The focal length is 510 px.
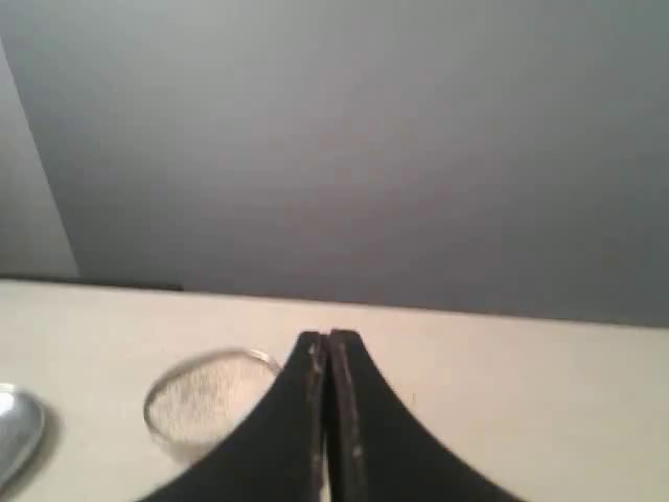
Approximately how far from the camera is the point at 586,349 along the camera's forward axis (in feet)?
2.066

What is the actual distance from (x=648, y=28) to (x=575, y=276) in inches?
15.99

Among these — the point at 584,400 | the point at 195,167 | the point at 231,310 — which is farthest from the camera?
the point at 195,167

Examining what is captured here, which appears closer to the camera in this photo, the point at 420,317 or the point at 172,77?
the point at 420,317

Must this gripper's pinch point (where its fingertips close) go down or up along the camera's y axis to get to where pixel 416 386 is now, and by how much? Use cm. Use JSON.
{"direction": "down", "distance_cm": 14.7}

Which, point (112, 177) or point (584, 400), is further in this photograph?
point (112, 177)

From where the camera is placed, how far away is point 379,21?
790 mm

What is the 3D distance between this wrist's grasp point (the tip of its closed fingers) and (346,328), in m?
0.591

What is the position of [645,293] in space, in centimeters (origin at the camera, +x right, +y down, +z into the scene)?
(54.1, 11.0, 89.9)

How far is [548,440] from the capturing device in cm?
50.7

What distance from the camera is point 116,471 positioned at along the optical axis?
0.508 metres

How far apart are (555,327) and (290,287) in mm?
511

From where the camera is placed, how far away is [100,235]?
105.4 cm

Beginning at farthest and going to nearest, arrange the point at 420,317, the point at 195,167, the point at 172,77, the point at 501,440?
the point at 195,167 > the point at 172,77 > the point at 420,317 > the point at 501,440

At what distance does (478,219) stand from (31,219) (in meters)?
0.890

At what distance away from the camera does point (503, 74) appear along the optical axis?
791 millimetres

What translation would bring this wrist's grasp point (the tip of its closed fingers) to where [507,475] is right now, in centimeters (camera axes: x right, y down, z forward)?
(16.0, 19.2, 35.3)

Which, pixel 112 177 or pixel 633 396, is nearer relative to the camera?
pixel 633 396

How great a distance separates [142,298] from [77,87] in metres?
0.410

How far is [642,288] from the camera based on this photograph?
0.896 metres

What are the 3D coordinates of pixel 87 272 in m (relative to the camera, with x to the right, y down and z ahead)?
(-0.521, 0.091, 1.102)

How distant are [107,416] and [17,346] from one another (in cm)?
23.8

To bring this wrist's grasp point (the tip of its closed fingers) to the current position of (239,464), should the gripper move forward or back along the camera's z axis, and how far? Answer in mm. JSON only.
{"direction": "back", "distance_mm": 54}

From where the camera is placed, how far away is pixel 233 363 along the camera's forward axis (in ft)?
1.858

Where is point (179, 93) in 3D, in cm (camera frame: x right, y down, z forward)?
(-26.4, -23.5, 89.3)

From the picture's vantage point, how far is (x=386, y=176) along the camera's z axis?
0.889 metres

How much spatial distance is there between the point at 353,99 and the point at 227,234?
35.8 centimetres
